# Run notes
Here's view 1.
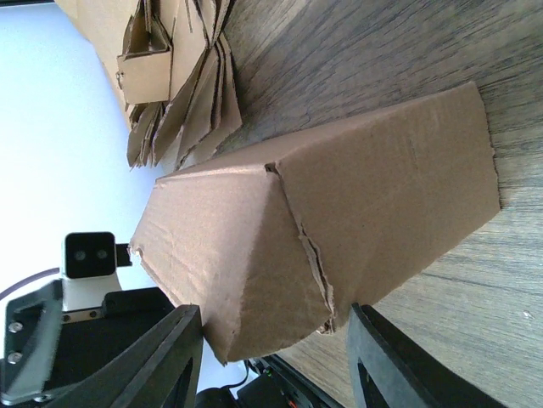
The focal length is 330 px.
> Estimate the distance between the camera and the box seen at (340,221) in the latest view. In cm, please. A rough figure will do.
9
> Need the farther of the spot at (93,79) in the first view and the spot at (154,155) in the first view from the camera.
spot at (93,79) in the first view
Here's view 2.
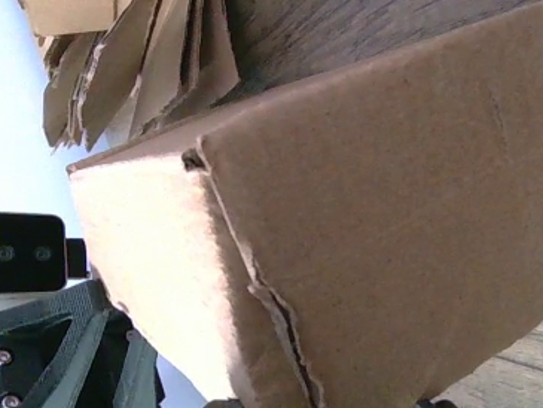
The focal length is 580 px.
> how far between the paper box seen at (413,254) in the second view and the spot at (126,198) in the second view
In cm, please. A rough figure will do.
6
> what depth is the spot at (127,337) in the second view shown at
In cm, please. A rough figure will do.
26
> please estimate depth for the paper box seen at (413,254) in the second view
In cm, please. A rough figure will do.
8
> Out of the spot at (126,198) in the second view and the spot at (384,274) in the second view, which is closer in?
spot at (384,274) in the second view
